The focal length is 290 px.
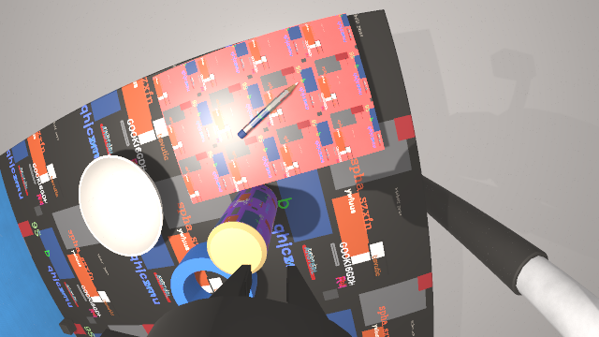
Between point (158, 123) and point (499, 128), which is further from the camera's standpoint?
point (499, 128)

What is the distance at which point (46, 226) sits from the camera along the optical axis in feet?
1.25

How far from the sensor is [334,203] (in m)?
0.37

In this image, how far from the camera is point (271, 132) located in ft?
1.07

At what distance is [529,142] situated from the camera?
1259 millimetres

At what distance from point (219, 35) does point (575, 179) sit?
2221mm

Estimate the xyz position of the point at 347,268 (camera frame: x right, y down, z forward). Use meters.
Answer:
(0.067, 0.138, 0.388)

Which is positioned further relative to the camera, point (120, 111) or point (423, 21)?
point (423, 21)

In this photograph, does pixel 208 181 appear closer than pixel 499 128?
Yes

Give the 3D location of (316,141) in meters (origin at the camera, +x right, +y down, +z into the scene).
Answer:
(0.019, -0.030, 0.327)

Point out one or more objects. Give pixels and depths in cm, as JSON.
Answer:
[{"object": "pencil", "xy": [266, 110], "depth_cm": 31.2}, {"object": "block", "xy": [67, 326], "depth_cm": 40.7}, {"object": "can", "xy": [244, 230], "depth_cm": 23.3}, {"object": "book", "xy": [291, 130], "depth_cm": 32.4}, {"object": "bowl", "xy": [121, 205], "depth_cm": 36.7}]

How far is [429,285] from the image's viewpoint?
397mm

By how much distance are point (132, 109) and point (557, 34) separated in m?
2.03

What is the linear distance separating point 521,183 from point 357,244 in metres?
1.48

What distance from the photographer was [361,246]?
0.38 meters

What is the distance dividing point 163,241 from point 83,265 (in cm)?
19.0

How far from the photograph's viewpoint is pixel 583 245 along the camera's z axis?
1.41 metres

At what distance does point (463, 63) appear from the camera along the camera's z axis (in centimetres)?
118.5
